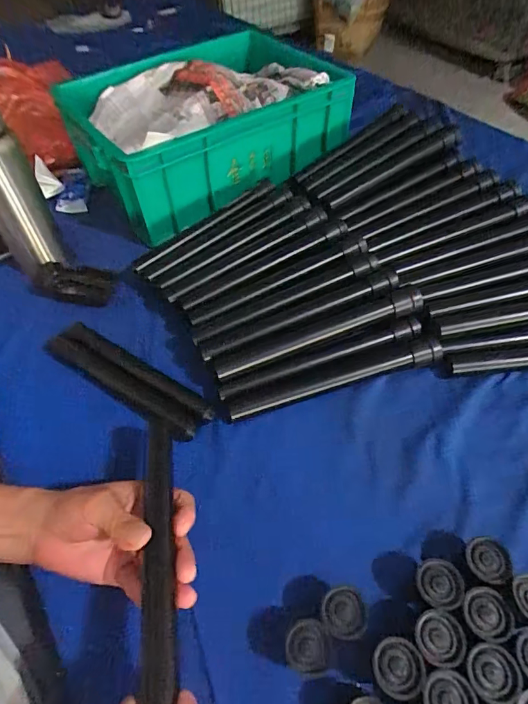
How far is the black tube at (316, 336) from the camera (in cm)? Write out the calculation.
Edges: (215, 370), (420, 296)
Actual size ≈ 24.7 cm
Size in the image = √((420 − 215)² + (370 − 296)²) = 218 px
Focal length ≈ 430 px
Distance from the camera = focal length × actual size / size in the image = 430 × 24.7 / 218 = 48.7 cm
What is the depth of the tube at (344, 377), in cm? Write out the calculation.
Edges: (229, 408), (441, 345)
Actual size ≈ 24.3 cm
Size in the image = √((441 − 229)² + (408 − 345)²) = 221 px
Distance from the camera = focal length × actual size / size in the image = 430 × 24.3 / 221 = 47.3 cm
